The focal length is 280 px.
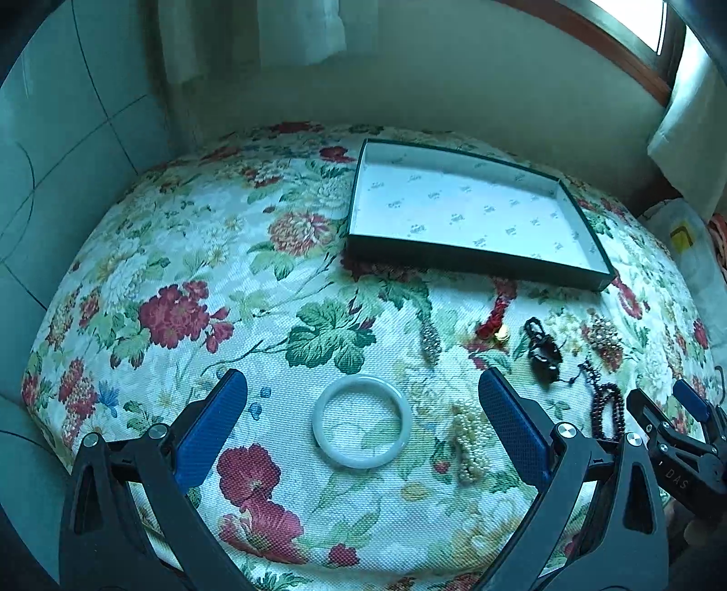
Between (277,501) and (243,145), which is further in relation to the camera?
(243,145)

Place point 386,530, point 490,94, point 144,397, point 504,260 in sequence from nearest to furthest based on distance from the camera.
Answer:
point 386,530 → point 144,397 → point 504,260 → point 490,94

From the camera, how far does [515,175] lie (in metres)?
0.37

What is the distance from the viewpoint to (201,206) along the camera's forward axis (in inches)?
12.42

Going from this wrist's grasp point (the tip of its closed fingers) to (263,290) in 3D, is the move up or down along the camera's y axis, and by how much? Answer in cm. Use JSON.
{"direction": "up", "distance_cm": 3.8}

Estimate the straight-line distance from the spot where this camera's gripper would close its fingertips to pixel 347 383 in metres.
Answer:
0.07

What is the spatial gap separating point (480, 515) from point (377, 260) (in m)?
0.24

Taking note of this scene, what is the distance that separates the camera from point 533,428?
0.235 feet

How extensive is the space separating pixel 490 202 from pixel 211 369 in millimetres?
380

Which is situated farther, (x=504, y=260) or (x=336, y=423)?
(x=504, y=260)

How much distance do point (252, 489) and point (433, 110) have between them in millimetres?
685

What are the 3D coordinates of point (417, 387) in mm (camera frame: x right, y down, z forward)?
(41, 71, 203)

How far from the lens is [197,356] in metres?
0.20

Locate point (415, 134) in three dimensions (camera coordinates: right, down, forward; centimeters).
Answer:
(10.3, -31.2, 48.1)

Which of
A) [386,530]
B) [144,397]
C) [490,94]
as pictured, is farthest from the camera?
[490,94]

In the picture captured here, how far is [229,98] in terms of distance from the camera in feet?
1.63

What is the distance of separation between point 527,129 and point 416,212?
0.47 meters

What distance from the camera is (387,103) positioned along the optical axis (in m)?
0.50

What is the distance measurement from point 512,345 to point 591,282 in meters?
0.15

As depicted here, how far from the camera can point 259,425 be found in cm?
17.8

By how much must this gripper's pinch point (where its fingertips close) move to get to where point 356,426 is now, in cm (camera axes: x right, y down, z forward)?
(-0.5, 5.9, 5.3)

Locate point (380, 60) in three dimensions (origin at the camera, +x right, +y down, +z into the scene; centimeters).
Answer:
(3.6, -48.0, 42.7)

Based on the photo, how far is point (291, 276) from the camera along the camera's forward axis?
10.10 inches

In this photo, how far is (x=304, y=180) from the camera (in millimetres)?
348

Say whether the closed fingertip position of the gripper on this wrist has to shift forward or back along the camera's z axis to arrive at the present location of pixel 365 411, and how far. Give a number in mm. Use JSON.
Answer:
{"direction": "forward", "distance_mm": 60}

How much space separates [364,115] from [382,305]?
0.49 m

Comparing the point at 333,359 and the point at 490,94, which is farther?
the point at 490,94
